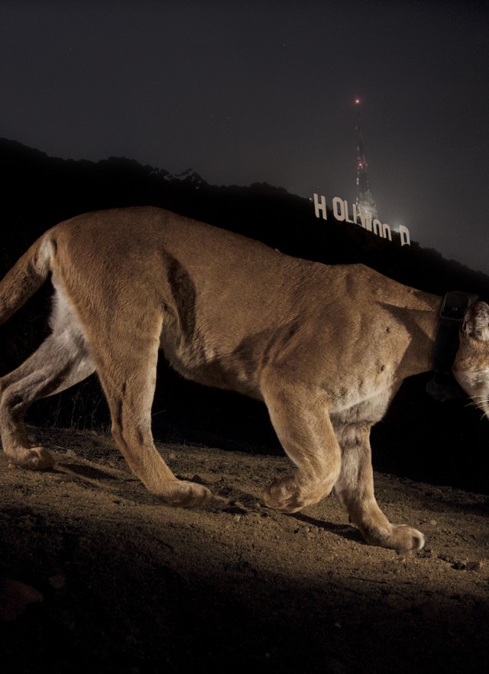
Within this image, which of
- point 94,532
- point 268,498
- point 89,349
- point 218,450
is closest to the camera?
point 94,532

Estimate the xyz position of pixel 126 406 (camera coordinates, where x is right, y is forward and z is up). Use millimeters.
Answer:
(-694, 3773, -409)

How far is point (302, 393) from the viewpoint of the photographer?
3.58m

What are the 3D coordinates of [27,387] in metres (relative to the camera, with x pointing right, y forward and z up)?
(-1.44, 4.27, -0.34)

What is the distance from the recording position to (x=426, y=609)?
273 centimetres

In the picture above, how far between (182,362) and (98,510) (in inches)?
44.2

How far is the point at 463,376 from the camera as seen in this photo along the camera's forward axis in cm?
360

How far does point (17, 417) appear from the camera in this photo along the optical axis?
13.6 feet

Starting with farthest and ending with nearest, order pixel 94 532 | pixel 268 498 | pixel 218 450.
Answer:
pixel 218 450
pixel 268 498
pixel 94 532

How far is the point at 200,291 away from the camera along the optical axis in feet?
13.1

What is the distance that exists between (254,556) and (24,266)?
241cm

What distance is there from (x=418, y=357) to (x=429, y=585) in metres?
1.26

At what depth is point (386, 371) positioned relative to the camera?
146 inches

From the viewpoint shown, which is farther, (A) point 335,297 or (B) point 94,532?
(A) point 335,297

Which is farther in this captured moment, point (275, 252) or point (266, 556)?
point (275, 252)

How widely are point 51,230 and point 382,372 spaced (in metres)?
2.31

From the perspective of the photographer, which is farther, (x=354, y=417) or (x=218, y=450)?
(x=218, y=450)

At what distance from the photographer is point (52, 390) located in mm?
4359

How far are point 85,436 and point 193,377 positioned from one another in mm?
2287

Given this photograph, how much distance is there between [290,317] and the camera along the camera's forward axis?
158 inches

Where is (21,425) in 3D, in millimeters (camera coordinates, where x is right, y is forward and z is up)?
(-1445, 4164, -575)

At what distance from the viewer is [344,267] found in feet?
13.9

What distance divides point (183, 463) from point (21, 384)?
1.61 m
